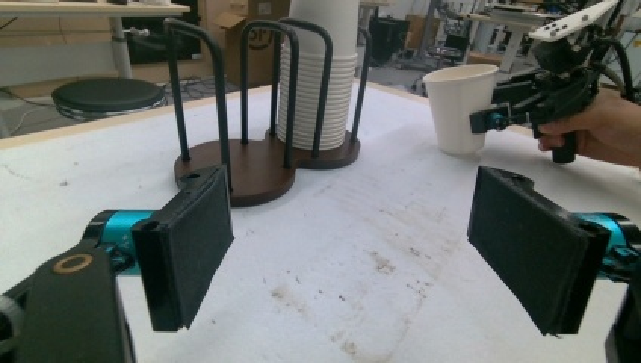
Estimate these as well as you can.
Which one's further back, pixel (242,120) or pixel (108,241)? pixel (242,120)
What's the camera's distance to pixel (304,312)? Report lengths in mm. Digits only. 189
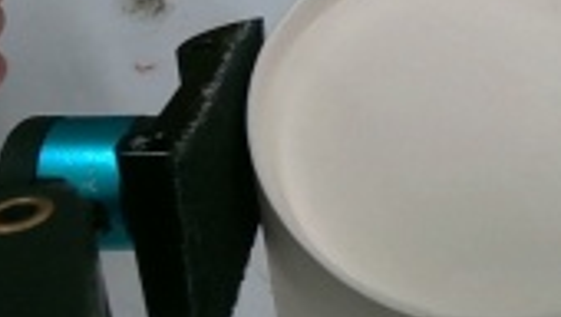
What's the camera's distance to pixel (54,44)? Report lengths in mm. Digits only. 410
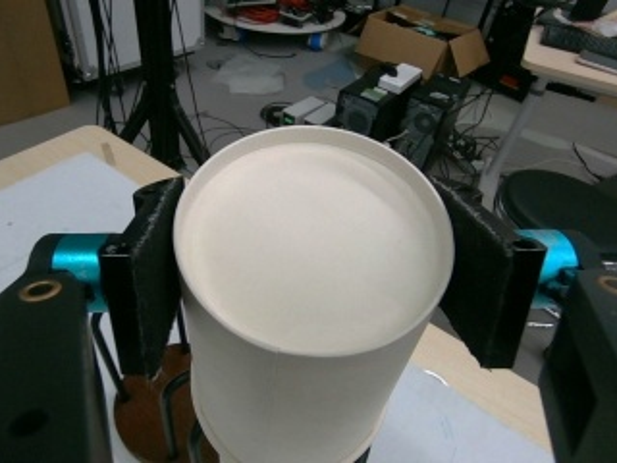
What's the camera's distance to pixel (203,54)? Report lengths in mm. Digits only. 2531
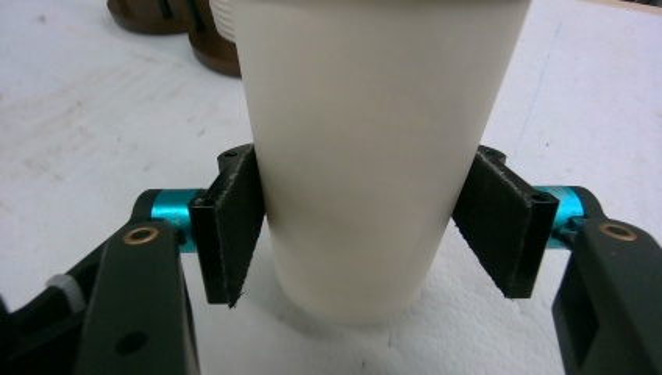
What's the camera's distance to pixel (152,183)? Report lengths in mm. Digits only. 160
